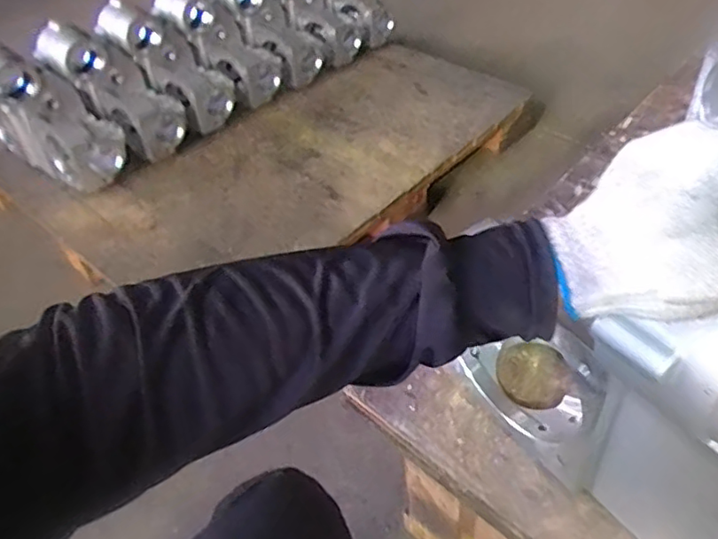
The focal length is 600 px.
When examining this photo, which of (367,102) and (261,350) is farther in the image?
(367,102)

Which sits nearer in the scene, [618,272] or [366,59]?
[618,272]

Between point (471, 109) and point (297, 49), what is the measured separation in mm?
555

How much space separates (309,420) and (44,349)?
36.96 inches

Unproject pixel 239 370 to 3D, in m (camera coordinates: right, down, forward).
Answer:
(-0.053, 0.045, 0.278)

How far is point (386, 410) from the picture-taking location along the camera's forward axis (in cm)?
61.6

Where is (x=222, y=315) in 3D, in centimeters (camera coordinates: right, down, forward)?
(-5.9, 1.9, 27.0)

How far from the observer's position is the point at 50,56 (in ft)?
4.746

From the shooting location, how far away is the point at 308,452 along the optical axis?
114.5 cm

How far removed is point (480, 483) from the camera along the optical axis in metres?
0.547

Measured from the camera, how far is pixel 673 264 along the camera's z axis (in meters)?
0.243

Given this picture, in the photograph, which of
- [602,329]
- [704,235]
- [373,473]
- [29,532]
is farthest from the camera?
[373,473]

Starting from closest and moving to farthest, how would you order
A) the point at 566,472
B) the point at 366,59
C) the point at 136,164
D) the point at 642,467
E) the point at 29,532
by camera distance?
the point at 29,532 < the point at 642,467 < the point at 566,472 < the point at 136,164 < the point at 366,59

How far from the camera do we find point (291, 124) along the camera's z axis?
168.5 cm

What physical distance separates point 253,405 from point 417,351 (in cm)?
7.9

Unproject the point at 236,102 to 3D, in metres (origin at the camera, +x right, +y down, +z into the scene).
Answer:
(-0.340, -0.468, 1.670)

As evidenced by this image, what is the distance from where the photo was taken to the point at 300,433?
116.0 centimetres

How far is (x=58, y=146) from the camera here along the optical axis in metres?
1.531

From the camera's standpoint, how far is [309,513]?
604 mm

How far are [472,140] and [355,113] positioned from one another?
373 mm

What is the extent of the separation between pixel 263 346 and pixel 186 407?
1.63 inches

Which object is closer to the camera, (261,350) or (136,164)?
(261,350)

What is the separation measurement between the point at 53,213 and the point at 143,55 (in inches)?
18.70
